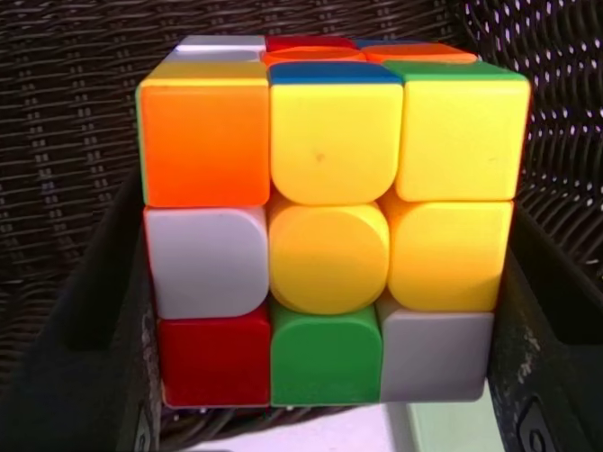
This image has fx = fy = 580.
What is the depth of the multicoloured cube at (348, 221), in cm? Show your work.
Actual size ≈ 6.2 cm
Opposite edges: (145, 221), (509, 221)
Size in pixels = 509 - 145 = 364 px
Depth = focal length × actual size / size in pixels = 580 × 6.2 / 364 = 9.9 cm
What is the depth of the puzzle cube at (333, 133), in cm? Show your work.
Actual size ≈ 2.0 cm
Opposite edges: (271, 133), (400, 133)
Size in pixels = 400 - 271 = 129 px
Depth = focal length × actual size / size in pixels = 580 × 2.0 / 129 = 9.0 cm
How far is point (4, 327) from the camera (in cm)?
21.6
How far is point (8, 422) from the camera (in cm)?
7.0
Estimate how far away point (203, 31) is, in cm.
24.8
